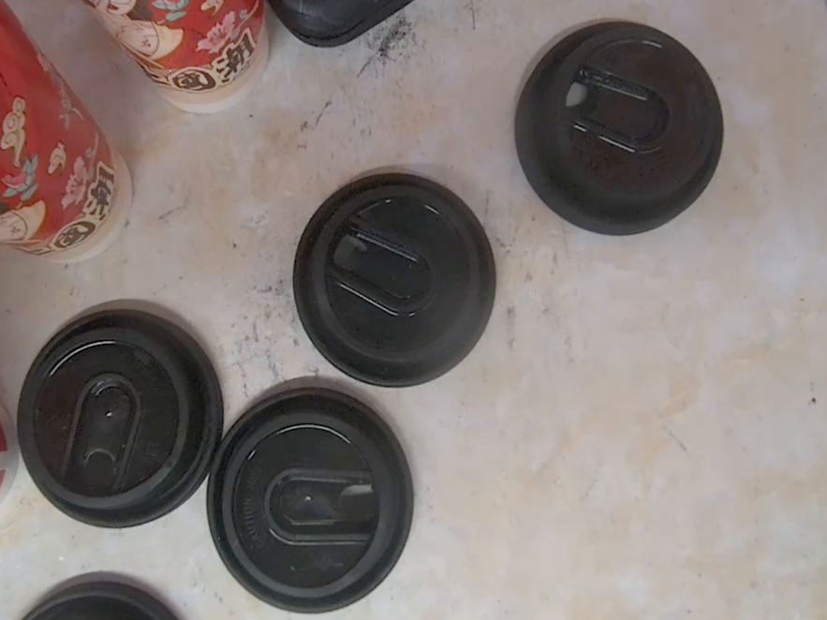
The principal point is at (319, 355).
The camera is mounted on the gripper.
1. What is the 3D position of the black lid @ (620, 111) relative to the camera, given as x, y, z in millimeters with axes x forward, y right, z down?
(273, 123, -95)
